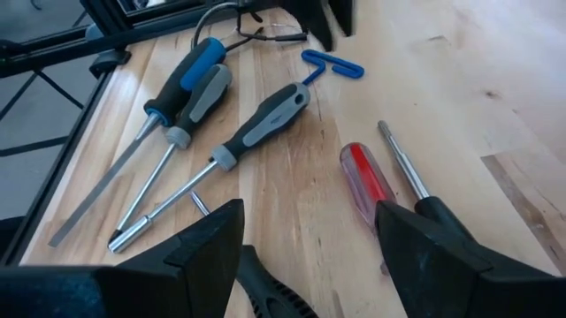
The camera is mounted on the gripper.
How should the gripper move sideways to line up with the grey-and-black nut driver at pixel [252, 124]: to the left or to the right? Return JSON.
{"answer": "left"}
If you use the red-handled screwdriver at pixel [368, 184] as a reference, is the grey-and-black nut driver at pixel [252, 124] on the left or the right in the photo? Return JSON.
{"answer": "left"}
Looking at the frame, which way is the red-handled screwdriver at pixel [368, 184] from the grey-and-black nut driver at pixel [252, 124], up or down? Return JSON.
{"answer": "down"}
